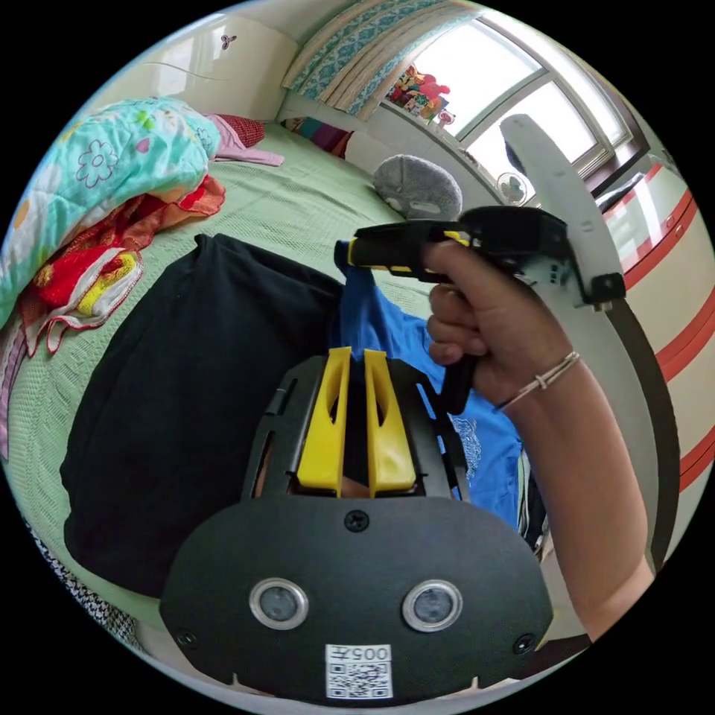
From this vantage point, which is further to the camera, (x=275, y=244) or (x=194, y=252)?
(x=275, y=244)

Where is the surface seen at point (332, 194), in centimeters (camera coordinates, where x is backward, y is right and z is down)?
(-63.8, -10.3, -63.5)

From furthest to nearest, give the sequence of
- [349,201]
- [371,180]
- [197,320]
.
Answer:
[371,180]
[349,201]
[197,320]

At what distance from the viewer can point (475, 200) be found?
1.166m

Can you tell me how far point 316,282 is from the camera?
29.9cm

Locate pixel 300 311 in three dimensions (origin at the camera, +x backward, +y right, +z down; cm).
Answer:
(-25.1, -7.4, -6.4)

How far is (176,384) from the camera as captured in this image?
0.130 meters

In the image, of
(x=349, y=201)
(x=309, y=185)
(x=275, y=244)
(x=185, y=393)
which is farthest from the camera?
(x=349, y=201)

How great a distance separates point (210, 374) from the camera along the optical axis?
15.8cm

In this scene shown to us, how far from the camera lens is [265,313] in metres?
0.225

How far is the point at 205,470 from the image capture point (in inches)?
4.87

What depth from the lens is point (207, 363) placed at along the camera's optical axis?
159mm

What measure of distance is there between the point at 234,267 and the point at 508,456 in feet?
2.477

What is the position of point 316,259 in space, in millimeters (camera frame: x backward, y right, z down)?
(-417, -95, -224)

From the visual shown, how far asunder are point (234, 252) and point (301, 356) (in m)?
0.170

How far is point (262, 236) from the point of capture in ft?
1.227

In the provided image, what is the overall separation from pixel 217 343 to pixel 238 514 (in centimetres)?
17.4

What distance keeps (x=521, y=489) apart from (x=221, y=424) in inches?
31.29

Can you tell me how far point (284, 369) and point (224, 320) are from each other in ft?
0.269

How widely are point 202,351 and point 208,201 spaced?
1.507 feet

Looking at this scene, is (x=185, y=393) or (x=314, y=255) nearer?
(x=185, y=393)

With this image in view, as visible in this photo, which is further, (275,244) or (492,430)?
(492,430)

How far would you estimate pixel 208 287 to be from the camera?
0.177 m
